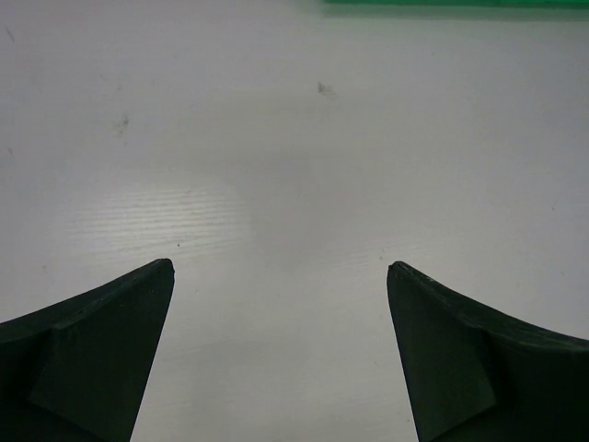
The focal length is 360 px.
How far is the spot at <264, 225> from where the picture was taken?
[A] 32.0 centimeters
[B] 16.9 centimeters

[A] 32.0 centimeters

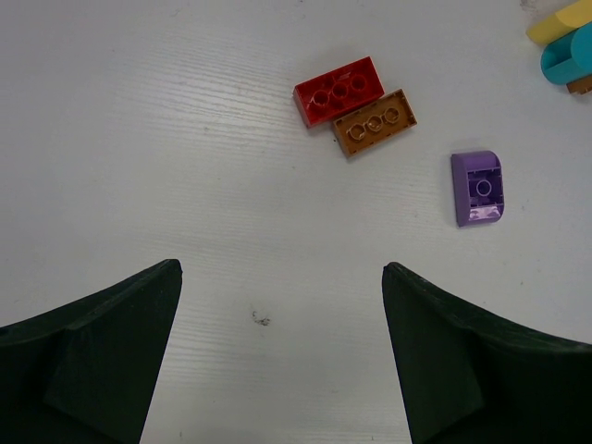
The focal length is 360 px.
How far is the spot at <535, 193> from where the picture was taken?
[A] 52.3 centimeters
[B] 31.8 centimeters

[B] 31.8 centimeters

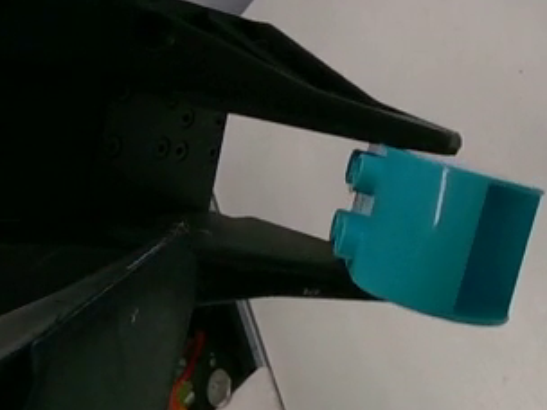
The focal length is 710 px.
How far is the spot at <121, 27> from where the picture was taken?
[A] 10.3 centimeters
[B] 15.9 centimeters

[B] 15.9 centimeters

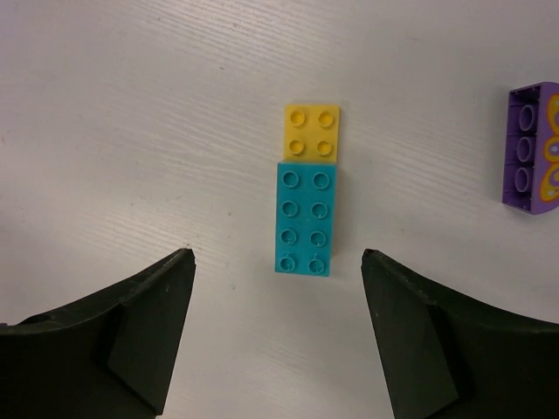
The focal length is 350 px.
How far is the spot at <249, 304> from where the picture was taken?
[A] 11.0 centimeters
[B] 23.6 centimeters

[B] 23.6 centimeters

